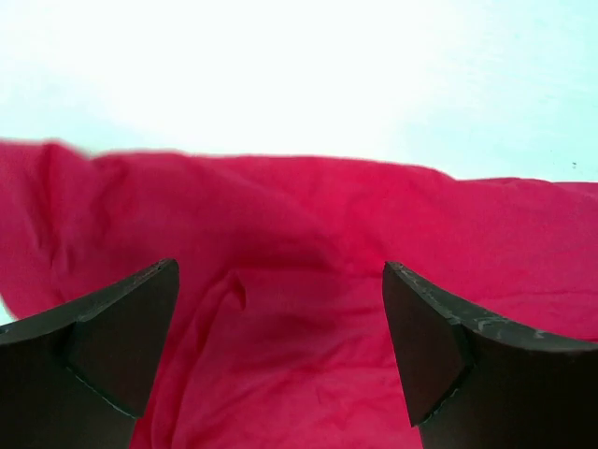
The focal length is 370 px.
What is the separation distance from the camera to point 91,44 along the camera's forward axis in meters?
0.18

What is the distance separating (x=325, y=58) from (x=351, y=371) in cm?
20.7

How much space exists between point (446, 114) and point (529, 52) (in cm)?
6.7

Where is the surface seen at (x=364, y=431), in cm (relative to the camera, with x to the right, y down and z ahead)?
(5.6, 15.6, 27.9)

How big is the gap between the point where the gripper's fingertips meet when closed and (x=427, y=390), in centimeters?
7.1

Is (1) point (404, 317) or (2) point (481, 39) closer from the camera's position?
(1) point (404, 317)

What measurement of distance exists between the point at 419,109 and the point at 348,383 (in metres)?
0.19

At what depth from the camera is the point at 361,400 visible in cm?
27.0

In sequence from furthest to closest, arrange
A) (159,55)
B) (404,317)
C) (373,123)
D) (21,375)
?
1. (373,123)
2. (159,55)
3. (404,317)
4. (21,375)

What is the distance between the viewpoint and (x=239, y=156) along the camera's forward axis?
0.693ft

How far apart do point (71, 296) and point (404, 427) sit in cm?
25.7

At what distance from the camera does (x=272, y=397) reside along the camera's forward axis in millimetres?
253

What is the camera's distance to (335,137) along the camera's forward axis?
0.22 meters

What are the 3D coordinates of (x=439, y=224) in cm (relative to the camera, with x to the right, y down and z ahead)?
(9.9, -0.2, 24.5)

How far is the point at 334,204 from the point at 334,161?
2.6 cm

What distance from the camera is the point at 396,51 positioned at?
0.705 ft

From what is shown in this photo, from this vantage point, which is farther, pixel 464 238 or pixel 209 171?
pixel 464 238

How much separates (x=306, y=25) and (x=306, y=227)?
0.11 m

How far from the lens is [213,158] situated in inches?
8.14

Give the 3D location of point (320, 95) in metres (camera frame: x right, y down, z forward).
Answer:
(0.016, -0.077, 0.213)

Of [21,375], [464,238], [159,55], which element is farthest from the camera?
[464,238]

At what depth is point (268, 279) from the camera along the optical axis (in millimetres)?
223

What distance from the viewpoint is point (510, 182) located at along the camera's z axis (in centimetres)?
25.0

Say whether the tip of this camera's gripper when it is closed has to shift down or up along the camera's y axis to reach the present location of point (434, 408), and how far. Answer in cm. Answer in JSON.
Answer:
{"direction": "down", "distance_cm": 3.0}

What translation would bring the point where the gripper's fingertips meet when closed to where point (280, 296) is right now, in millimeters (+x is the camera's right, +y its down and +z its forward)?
(-1, 25, 75)

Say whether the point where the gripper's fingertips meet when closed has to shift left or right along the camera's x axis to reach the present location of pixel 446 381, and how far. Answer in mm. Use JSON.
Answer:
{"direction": "right", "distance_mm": 42}
